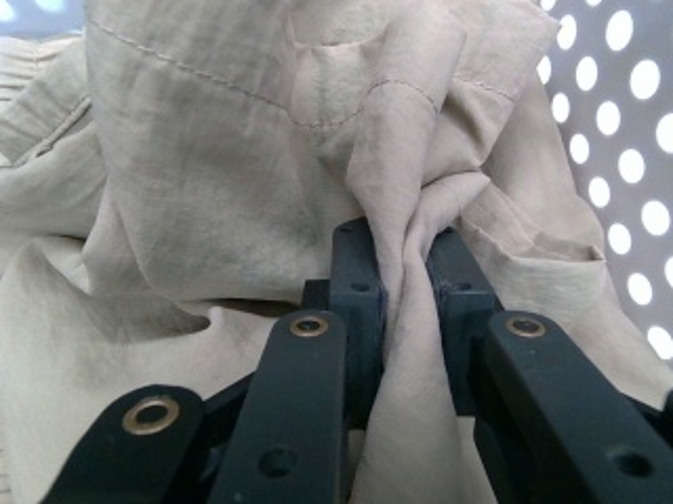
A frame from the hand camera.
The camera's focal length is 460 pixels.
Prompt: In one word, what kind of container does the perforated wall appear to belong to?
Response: Basket

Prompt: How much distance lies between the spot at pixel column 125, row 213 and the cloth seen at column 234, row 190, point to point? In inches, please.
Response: 0.9 inches

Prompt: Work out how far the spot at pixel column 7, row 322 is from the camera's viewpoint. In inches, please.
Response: 4.0 inches

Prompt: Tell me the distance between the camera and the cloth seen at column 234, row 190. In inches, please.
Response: 3.9 inches

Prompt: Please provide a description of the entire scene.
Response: A dark two-jaw gripper is pinching a fold of wrinkled beige fabric with visible stitching. The fabric fills most of the view, and a grey surface perforated with bright holes is visible on the right.

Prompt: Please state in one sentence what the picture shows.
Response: The picture shows a dark gripper holding a fold of beige fabric beside a grey perforated surface.

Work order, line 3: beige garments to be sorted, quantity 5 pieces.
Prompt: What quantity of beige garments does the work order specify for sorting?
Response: The work order specifies 5 pieces.

